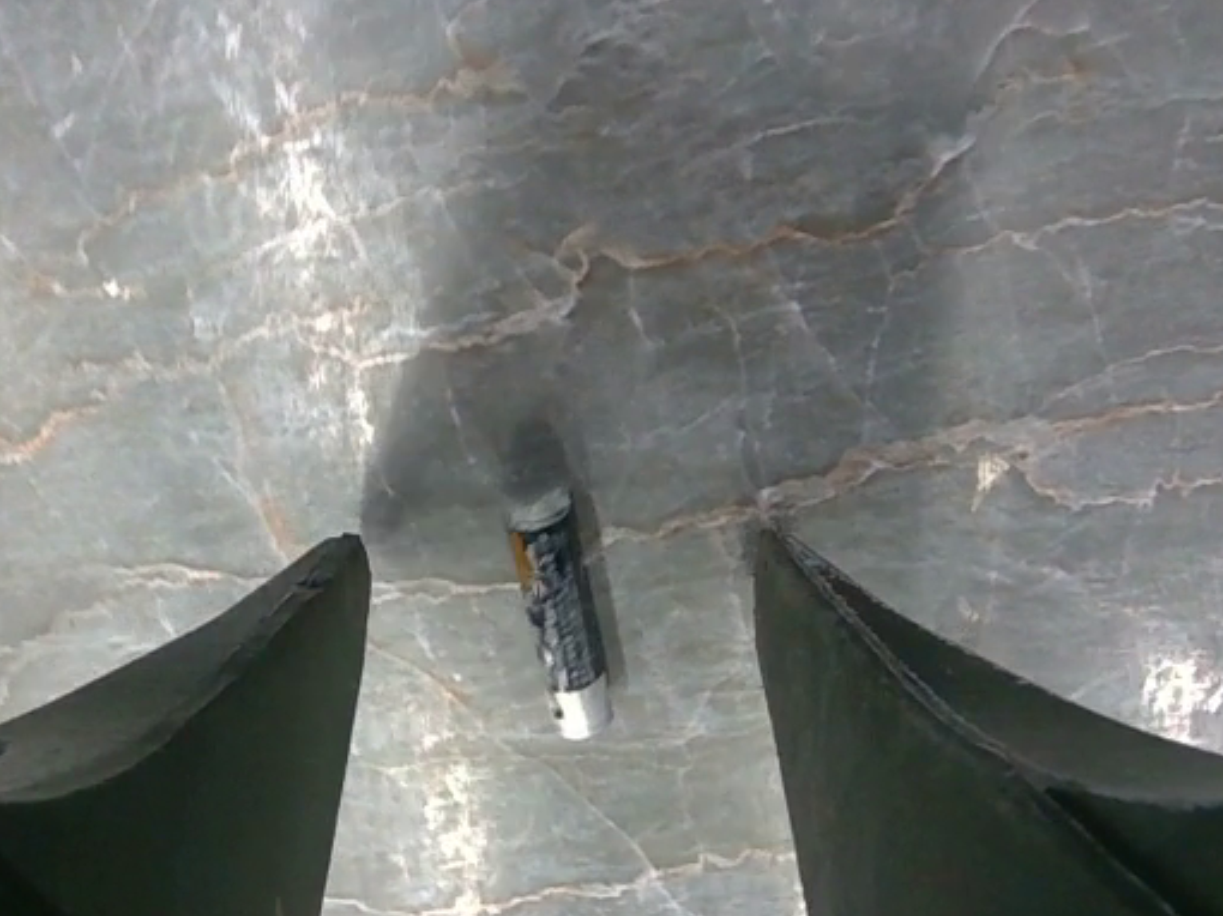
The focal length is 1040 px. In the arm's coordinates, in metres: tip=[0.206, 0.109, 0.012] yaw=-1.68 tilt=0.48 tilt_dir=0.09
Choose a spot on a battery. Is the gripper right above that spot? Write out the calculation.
Battery: pixel (562, 615)
Where the gripper would land: (559, 554)
Gap right in the picture: about 0.001 m
Gap up in the picture: about -0.010 m
Picture right, in the arm's axes = (cos(yaw), sin(yaw)) = (cos(-1.68), sin(-1.68)) = (-0.109, -0.994)
Picture up, in the arm's axes = (-sin(yaw), cos(yaw)) = (0.994, -0.109)
Move = gap right * picture right + gap up * picture up = 0.001 * (-0.109, -0.994) + (-0.010) * (0.994, -0.109) = (-0.010, 0.000) m
New position = tip + move = (0.206, 0.109) + (-0.010, 0.000) = (0.196, 0.109) m
Distance to move = sqrt((-0.010)^2 + 0.000^2) = 0.010 m
Lined up (within 0.02 m)? 0.010 < 0.02, so yes
